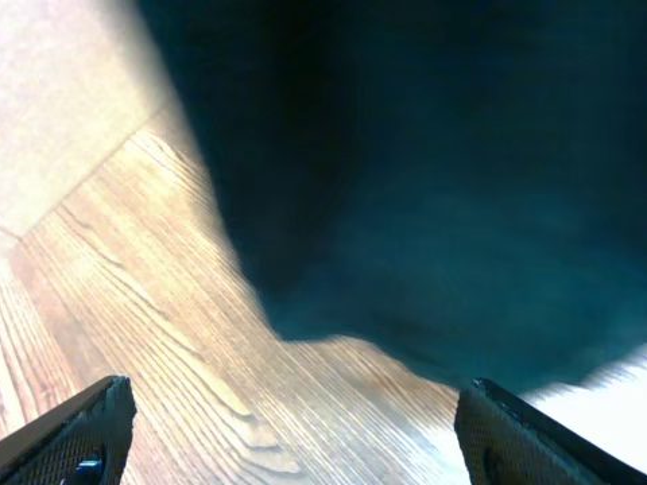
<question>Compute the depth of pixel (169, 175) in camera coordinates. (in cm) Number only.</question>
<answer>60.2</answer>
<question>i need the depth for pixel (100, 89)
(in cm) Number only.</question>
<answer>60.4</answer>
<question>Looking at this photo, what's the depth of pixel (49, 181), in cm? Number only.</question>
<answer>61.7</answer>
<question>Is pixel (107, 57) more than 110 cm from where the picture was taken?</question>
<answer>No.</answer>
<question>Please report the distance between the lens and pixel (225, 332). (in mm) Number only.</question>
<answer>459</answer>
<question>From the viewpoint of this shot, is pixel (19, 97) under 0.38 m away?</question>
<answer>No.</answer>
